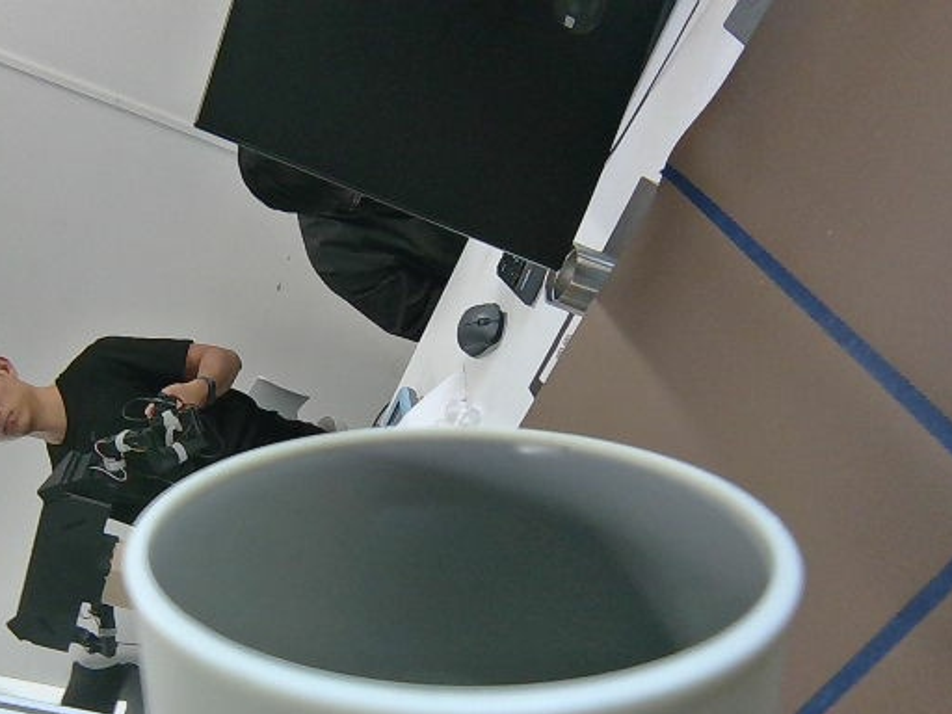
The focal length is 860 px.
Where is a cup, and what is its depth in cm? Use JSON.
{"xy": [452, 661], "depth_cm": 15.0}
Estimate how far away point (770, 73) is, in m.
0.57
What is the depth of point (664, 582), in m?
0.13
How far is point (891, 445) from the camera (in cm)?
40.2
